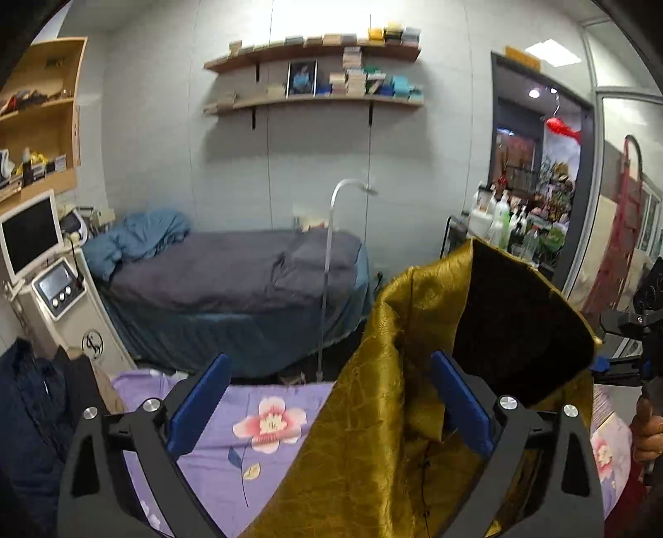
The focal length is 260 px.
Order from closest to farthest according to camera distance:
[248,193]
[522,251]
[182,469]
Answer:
[182,469] < [522,251] < [248,193]

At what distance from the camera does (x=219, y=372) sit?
0.098 meters

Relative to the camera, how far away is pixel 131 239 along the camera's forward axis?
1.214 metres

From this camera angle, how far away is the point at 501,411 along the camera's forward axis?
0.211ft

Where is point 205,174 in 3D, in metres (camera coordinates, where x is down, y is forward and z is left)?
(-0.690, 1.446, 0.838)

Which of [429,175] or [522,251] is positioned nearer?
[522,251]

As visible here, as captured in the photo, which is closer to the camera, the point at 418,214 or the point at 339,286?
the point at 339,286

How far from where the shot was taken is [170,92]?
45.45 inches

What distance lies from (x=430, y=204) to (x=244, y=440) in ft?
4.710

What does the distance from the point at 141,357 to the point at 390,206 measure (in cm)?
184.0

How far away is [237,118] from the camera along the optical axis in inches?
49.29

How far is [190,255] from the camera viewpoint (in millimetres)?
1277

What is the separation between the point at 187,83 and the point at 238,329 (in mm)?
1631

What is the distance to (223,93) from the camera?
1.166 m

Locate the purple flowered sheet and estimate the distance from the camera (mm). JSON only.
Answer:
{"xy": [216, 435], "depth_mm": 444}

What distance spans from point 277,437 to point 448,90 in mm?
1666

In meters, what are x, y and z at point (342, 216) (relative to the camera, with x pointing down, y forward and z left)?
(-0.372, 1.495, -0.063)

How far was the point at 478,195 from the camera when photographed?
104.8 centimetres
